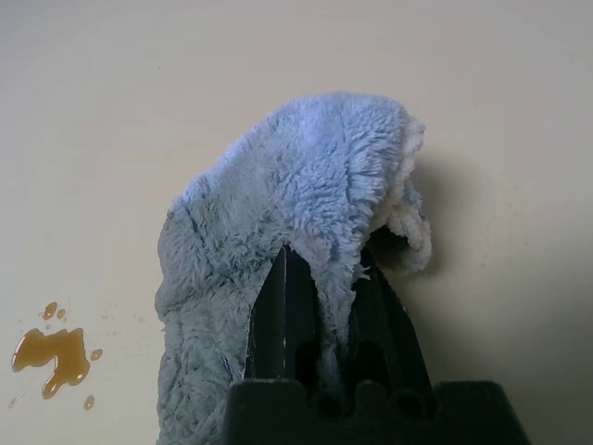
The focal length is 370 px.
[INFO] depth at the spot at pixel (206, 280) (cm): 11.8
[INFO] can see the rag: True
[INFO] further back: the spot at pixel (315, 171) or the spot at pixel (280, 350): spot at pixel (315, 171)
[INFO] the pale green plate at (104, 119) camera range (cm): No pale green plate visible
